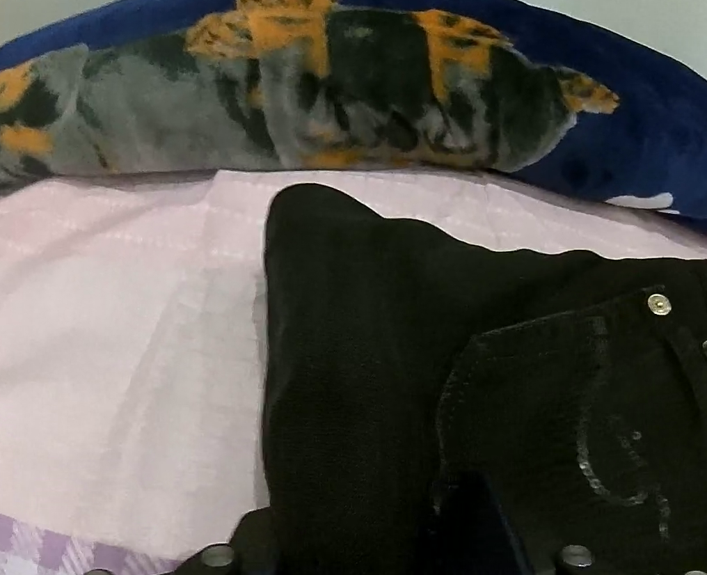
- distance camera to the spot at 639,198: 9.7in
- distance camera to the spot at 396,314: 4.5in
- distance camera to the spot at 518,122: 8.5in
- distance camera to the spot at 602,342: 5.1in
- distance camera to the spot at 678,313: 5.4in
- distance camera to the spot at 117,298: 6.1in
